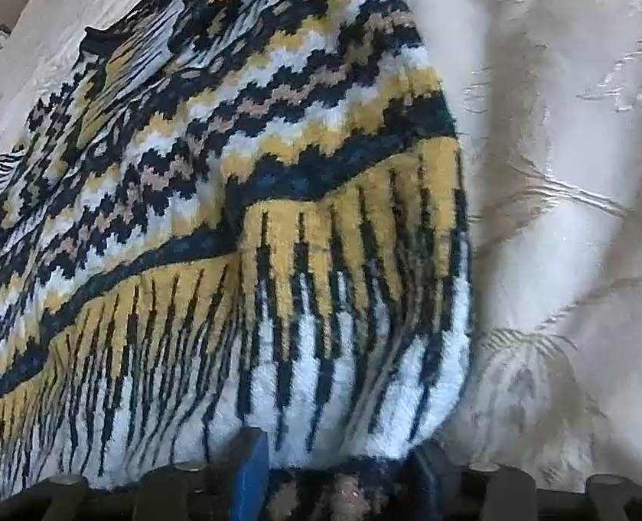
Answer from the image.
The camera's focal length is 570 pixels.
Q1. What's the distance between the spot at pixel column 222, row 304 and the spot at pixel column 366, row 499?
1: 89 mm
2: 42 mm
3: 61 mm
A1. 1

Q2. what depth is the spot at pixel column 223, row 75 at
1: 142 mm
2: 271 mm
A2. 2

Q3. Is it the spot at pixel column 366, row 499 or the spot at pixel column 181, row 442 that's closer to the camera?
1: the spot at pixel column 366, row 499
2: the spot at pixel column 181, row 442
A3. 1

